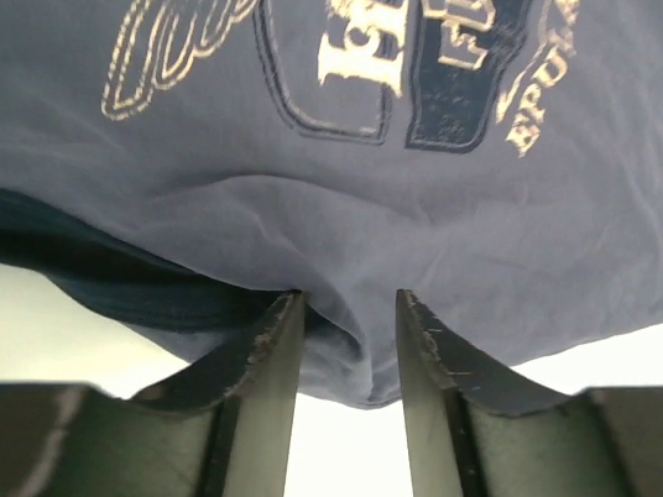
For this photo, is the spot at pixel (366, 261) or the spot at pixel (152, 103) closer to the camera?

The spot at pixel (152, 103).

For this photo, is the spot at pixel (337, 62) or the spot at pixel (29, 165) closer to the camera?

The spot at pixel (29, 165).

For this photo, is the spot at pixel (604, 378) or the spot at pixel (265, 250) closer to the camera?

The spot at pixel (265, 250).

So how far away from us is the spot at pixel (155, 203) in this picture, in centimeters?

Roughly 13.7 centimetres.

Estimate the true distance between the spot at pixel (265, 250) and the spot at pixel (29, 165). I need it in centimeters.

Roughly 6.5 centimetres.

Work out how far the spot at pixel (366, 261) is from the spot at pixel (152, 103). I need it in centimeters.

Roughly 9.1 centimetres.

